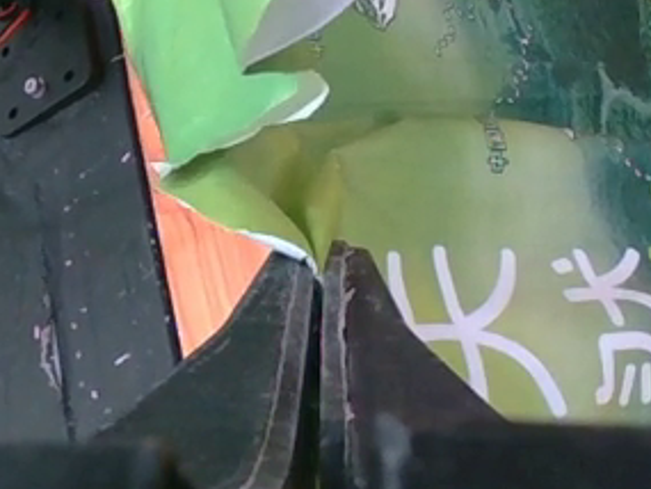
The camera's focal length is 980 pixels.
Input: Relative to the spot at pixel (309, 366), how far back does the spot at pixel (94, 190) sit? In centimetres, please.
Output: 36.7
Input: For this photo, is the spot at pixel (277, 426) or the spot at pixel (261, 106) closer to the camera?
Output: spot at pixel (277, 426)
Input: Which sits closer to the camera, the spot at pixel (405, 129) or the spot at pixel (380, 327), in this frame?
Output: spot at pixel (380, 327)
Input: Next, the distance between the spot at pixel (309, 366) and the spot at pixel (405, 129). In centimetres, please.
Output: 8.4
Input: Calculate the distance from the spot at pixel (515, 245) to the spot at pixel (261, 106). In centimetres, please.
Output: 5.9
